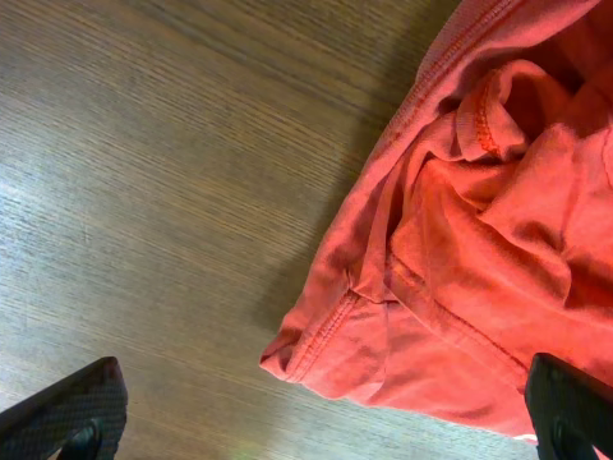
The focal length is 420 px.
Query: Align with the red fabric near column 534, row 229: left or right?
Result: right
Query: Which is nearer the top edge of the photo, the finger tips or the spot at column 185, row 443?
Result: the finger tips
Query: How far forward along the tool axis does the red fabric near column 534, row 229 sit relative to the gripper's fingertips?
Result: 9.9 cm
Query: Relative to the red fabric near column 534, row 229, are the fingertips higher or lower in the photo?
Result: lower
